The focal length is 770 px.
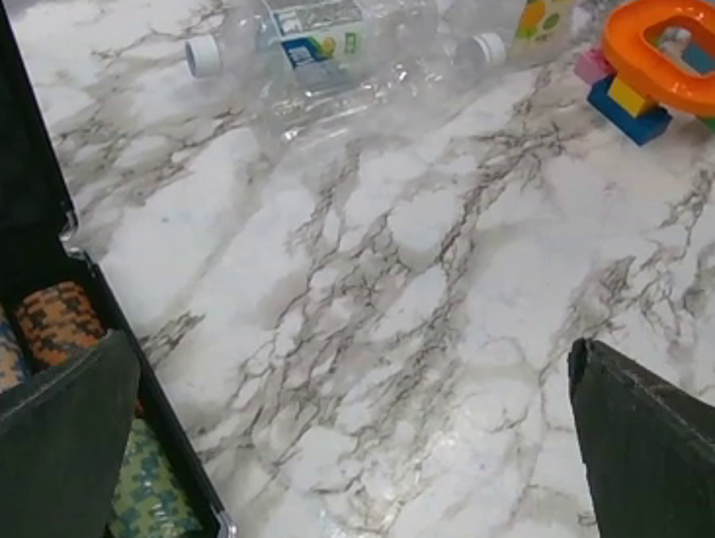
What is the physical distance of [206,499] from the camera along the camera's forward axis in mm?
389

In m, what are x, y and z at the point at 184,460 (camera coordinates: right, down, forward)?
(-0.090, 0.100, 0.401)

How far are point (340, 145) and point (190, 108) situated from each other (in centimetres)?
11.9

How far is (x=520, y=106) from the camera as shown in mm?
632

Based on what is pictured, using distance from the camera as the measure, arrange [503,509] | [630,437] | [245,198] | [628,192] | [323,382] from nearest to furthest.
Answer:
[630,437]
[503,509]
[323,382]
[245,198]
[628,192]

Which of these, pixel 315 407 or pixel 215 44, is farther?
pixel 215 44

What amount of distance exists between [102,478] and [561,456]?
1.216ft

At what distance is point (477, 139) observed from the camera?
23.82 inches

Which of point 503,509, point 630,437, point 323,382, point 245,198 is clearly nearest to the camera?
point 630,437

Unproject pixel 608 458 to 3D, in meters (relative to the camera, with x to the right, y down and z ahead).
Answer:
(0.041, 0.031, 0.125)

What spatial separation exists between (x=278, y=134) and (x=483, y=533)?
324mm

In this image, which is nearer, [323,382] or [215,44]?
[323,382]

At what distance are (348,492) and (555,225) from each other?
25.4 cm

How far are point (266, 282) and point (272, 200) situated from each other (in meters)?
0.070

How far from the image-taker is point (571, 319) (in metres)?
0.516

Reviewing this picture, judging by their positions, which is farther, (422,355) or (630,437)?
(422,355)

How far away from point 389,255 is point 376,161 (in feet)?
0.287

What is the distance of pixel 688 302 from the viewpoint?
0.533 meters

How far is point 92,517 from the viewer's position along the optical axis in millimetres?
131

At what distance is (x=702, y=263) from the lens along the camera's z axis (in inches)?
21.90

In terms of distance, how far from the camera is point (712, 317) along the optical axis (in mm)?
528

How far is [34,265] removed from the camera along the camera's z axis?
45.3cm

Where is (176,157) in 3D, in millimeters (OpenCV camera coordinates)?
(-131, -81, 562)
